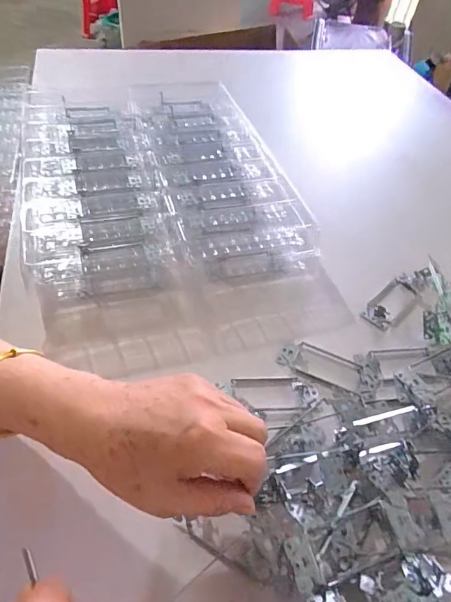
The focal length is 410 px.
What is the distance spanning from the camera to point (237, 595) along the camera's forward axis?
30.8 centimetres

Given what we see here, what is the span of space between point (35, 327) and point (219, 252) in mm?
223

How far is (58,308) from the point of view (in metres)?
0.471

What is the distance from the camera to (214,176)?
0.604 m

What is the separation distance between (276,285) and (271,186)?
0.154 meters

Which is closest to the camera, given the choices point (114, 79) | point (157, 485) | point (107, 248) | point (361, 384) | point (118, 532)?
point (157, 485)

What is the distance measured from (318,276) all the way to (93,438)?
0.366 metres

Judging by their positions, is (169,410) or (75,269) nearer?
(169,410)

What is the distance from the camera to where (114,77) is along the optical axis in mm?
1030

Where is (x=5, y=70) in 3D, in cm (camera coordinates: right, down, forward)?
(-45.6, -47.8, 86.2)

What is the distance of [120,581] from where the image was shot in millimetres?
318

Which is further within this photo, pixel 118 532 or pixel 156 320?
pixel 156 320

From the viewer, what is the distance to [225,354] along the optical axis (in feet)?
1.479

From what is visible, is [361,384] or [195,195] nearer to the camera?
[361,384]

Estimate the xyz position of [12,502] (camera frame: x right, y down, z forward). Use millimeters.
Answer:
(-171, 162, 334)

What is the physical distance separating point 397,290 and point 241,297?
0.203m

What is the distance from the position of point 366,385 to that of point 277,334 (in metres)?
0.108

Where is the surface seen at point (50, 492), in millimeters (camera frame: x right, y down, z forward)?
(-145, 158, 343)

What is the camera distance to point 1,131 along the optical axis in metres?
0.763

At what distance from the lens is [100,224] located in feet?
1.655

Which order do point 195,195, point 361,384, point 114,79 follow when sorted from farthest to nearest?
point 114,79, point 195,195, point 361,384

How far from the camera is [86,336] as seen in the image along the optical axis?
450 millimetres

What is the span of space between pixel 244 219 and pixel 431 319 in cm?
25.7
